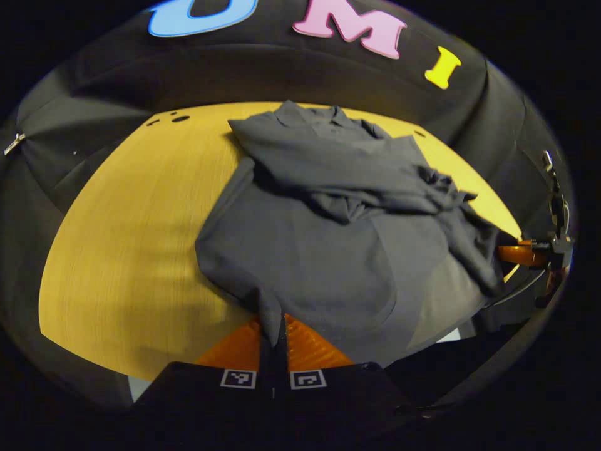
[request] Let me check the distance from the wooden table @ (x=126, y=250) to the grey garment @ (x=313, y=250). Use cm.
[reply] 21.9 cm
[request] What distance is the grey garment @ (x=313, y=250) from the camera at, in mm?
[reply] 207 mm
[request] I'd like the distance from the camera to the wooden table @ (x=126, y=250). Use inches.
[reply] 6.6 in
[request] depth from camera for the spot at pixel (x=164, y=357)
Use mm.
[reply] 107 mm
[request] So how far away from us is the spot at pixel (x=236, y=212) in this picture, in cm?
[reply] 22.4 cm
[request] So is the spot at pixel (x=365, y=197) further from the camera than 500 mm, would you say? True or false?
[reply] False
